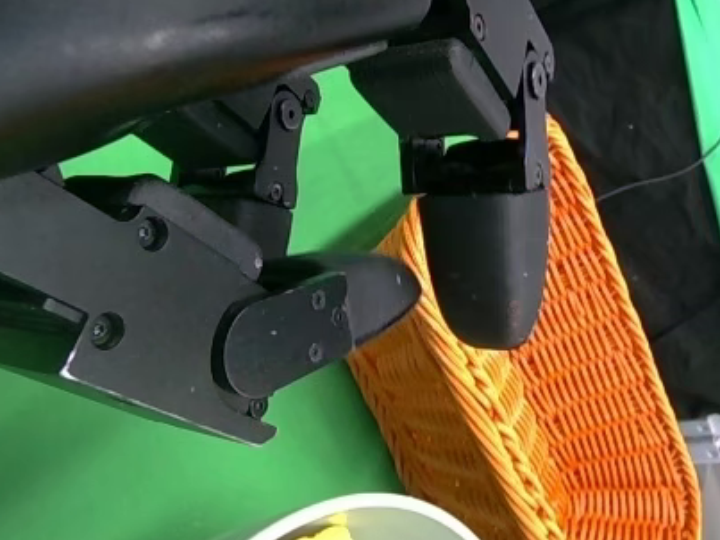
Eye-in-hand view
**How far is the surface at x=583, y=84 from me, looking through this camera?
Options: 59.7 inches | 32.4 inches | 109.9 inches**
32.4 inches

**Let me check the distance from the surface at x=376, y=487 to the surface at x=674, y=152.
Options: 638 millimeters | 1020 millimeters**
638 millimeters

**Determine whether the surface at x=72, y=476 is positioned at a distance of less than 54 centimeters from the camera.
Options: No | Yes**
Yes

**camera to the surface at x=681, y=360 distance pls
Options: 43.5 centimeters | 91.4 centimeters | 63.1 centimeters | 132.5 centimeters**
91.4 centimeters

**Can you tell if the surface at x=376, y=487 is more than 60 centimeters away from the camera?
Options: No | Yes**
No

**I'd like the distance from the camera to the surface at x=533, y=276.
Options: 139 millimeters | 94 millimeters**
139 millimeters

